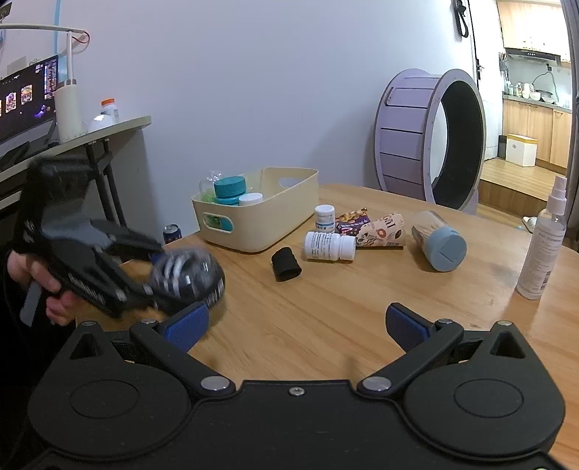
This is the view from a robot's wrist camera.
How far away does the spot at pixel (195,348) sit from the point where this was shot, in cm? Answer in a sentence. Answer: The camera is separated from the spot at pixel (195,348) by 22.4cm.
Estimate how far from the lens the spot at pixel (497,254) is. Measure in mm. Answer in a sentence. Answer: The spot at pixel (497,254) sits 294mm from the camera.
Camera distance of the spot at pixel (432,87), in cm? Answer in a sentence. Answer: The spot at pixel (432,87) has a depth from the camera of 92.2cm.
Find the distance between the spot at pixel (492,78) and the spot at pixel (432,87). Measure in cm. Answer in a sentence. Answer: The Euclidean distance from the spot at pixel (492,78) to the spot at pixel (432,87) measures 206.1cm.
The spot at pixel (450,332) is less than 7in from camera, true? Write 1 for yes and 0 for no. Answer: 1
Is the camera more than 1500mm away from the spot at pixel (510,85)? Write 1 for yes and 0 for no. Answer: 1
